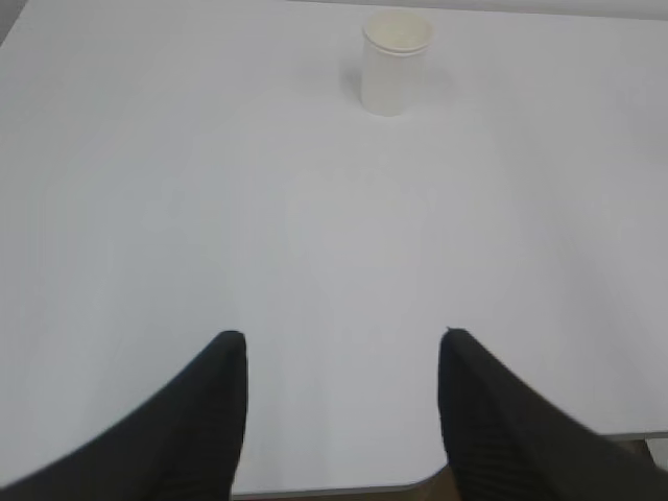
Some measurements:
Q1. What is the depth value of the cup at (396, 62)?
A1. Depth: 19.3in.

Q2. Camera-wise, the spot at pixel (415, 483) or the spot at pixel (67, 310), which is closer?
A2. Going with the spot at pixel (415, 483).

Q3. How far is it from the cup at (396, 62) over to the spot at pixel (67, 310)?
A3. Close to 13.9in.

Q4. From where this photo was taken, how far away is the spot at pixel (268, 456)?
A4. It's about 13.0in away.

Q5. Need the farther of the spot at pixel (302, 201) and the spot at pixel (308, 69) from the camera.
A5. That's the spot at pixel (308, 69).

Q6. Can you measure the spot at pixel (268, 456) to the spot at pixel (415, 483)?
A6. About 3.7in.

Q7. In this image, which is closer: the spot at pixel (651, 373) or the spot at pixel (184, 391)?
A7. That would be the spot at pixel (184, 391).

